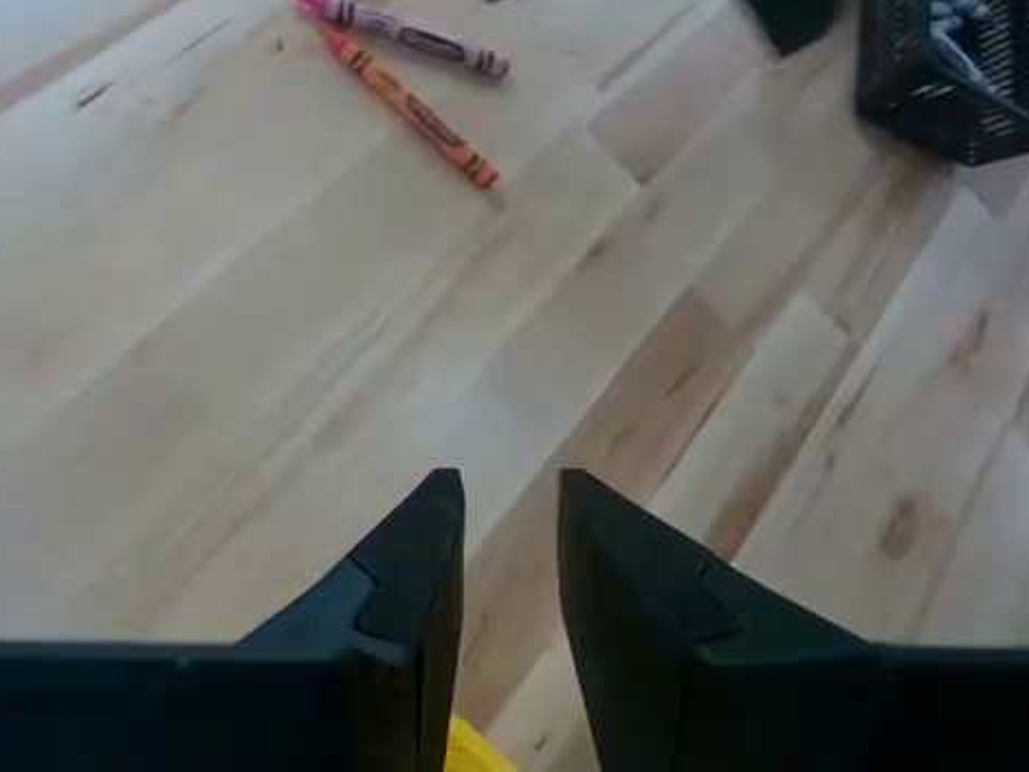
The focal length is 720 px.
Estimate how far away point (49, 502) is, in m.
0.22
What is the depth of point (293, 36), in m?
0.28
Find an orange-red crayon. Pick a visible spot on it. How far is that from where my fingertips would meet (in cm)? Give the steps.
Where the fingertips would meet: at (516, 507), depth ≈ 11.0 cm
Orange-red crayon: at (355, 58), depth ≈ 28.6 cm
Forward = object depth - fingertip depth = 28.6 - 11.0 = 17.6 cm
Right of the fingertips ≈ -4.9 cm
Down from the fingertips ≈ -14.9 cm
Straight-line distance = √(forward² + right² + down²) = √(17.6² + (-4.9)² + (-14.9)²) = 23.6 cm
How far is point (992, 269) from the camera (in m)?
0.39
